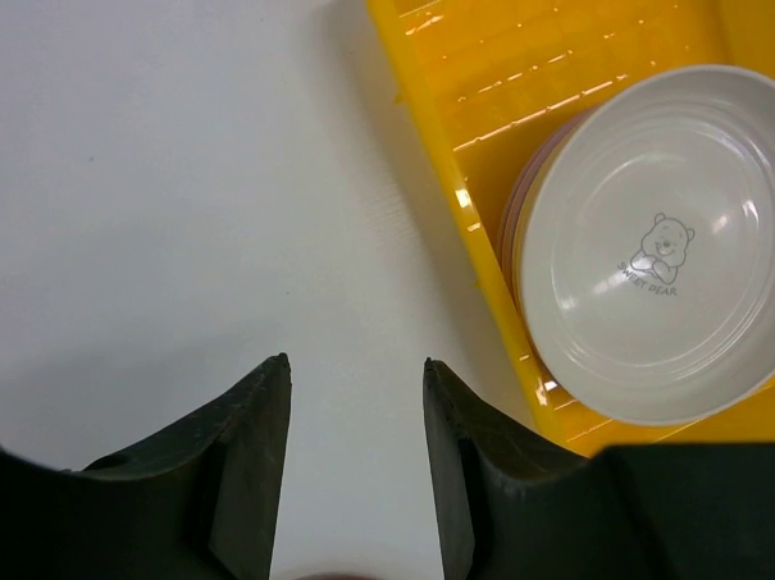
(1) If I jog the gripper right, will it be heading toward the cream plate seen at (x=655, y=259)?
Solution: yes
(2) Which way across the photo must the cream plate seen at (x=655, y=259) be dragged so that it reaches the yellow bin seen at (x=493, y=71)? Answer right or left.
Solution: left
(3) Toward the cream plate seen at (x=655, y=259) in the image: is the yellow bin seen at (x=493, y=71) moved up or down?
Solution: down
